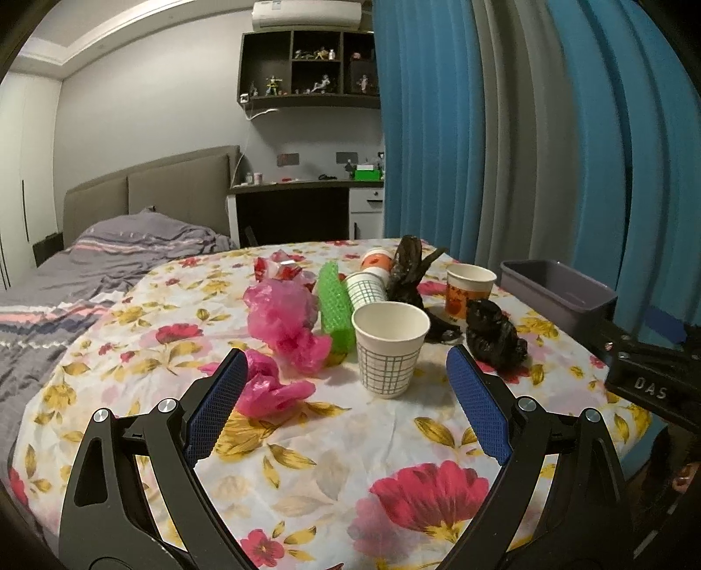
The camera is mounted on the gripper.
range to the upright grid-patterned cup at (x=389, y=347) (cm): 21.8
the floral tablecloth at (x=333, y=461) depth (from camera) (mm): 178
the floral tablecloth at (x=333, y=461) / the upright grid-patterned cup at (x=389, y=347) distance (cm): 10.7
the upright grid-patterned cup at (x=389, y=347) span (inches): 3.7
